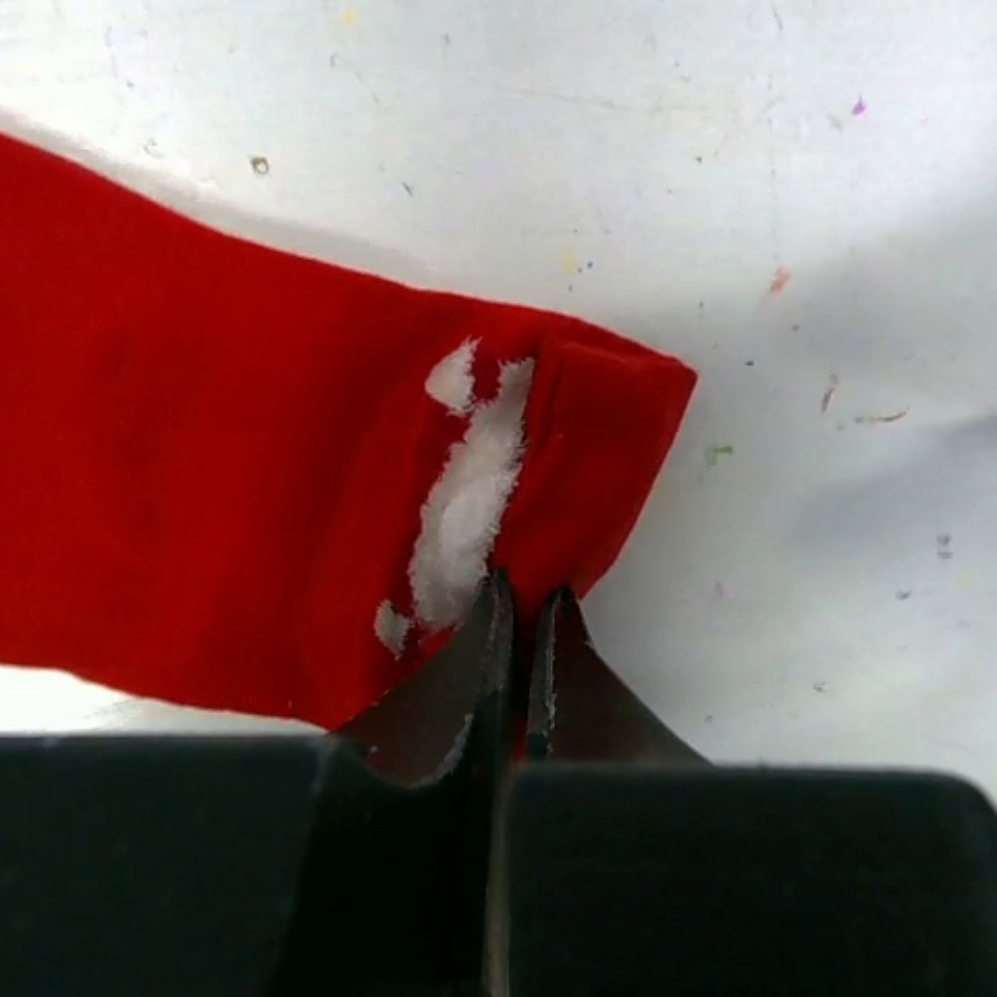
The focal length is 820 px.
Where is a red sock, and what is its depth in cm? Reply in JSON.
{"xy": [212, 466], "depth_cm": 13.4}
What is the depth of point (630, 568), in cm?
17.1
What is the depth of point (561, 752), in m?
0.076
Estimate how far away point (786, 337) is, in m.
0.175
